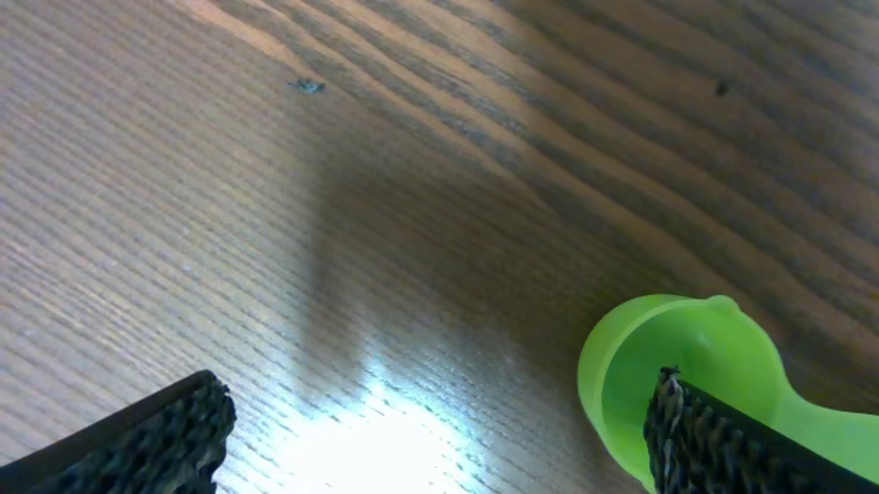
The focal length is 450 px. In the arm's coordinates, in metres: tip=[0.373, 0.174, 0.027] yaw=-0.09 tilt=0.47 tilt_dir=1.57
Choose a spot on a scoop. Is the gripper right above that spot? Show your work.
Scoop: pixel (697, 335)
Spot straight below the gripper: (445, 365)
Gap right in the image: about 0.069 m
Gap up in the image: about 0.010 m
Image right, in the arm's axes = (cos(yaw), sin(yaw)) = (cos(-0.09), sin(-0.09)) = (0.996, -0.090)
Image up, in the arm's axes = (-sin(yaw), cos(yaw)) = (0.090, 0.996)
Move = gap right * image right + gap up * image up = 0.069 * (0.996, -0.090) + 0.010 * (0.090, 0.996) = (0.070, 0.004) m
Goal = tip + move = (0.373, 0.174) + (0.070, 0.004) = (0.443, 0.178) m
Length of the move = sqrt(0.070^2 + 0.004^2) = 0.070 m
Lined up (within 0.02 m)? 0.070 >= 0.02, so no
